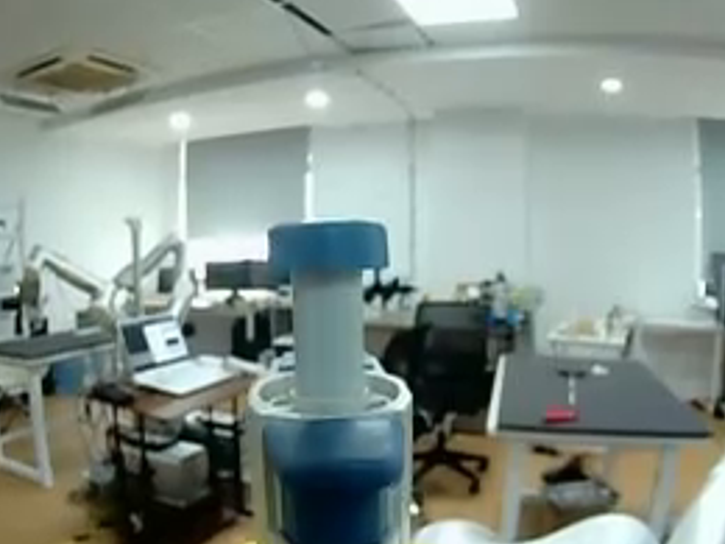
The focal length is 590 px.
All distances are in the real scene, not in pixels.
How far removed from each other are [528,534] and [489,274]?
10.519ft

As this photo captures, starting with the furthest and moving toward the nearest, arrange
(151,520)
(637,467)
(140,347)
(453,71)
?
1. (453,71)
2. (637,467)
3. (151,520)
4. (140,347)

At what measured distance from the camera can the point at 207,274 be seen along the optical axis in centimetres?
602.6

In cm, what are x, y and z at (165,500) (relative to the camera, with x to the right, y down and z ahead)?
(-91.5, 105.7, 250.9)

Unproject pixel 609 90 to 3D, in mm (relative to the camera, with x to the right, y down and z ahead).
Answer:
(1906, -1434, 4175)

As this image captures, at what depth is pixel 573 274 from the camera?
4924 mm

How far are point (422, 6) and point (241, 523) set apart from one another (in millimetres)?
2793

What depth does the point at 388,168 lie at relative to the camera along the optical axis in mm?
5471

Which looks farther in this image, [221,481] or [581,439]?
[221,481]

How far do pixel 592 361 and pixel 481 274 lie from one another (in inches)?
98.98

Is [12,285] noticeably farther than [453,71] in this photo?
Yes

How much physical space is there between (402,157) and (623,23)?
2.671m

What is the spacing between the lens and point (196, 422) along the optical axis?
306.5 cm

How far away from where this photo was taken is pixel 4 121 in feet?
14.622

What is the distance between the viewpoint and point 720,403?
169.12 inches

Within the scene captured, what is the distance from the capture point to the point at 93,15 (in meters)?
2.867

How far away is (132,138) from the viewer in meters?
5.613

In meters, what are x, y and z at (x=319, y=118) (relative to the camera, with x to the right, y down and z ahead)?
(-0.390, -1.437, 5.408)

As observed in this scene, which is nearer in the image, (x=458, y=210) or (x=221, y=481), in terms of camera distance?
(x=221, y=481)

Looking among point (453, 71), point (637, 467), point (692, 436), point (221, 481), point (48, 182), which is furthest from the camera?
point (48, 182)

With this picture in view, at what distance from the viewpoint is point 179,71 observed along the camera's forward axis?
4107 mm

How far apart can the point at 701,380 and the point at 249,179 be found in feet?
15.325

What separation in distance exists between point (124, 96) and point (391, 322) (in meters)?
2.864
